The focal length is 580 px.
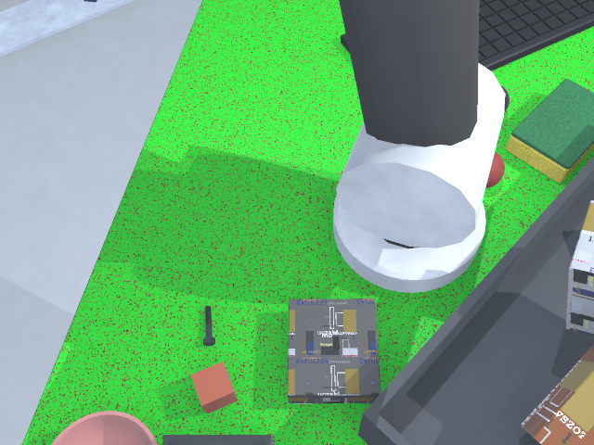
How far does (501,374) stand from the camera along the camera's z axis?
1.616ft

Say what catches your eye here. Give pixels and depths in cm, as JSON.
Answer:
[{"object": "sponge", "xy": [557, 132], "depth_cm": 58.9}, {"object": "block", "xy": [213, 387], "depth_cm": 47.2}, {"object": "box", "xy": [332, 351], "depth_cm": 48.3}, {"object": "bolt", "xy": [208, 328], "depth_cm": 52.0}]

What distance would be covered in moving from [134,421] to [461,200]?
11.74 inches

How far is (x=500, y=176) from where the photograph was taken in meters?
0.57

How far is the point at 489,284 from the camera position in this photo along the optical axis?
0.46m

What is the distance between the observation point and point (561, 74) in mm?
670

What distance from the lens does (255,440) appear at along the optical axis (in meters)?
0.43

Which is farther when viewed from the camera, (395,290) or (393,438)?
(395,290)

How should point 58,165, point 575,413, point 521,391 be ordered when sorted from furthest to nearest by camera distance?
point 58,165 > point 521,391 > point 575,413

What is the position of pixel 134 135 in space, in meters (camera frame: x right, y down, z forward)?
(-0.474, -0.252, 1.690)

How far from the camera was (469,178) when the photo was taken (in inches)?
16.05

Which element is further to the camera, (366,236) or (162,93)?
(162,93)

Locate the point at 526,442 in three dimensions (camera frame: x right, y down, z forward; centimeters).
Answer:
(18.3, 17.6, 46.4)

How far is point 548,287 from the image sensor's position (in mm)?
531

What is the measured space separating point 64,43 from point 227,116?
150.0 centimetres

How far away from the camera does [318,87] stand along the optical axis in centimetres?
67.6

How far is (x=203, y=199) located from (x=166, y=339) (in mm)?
152

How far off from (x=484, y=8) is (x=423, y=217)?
394mm
